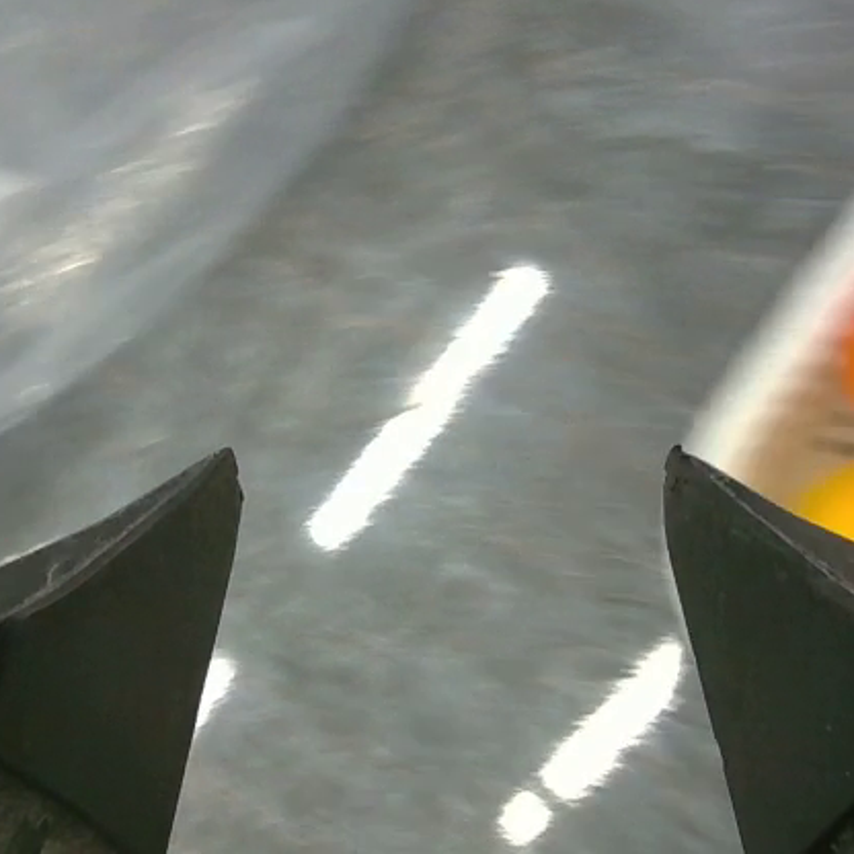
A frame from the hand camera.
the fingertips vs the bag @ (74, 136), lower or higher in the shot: lower
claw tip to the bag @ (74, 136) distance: 0.37 m
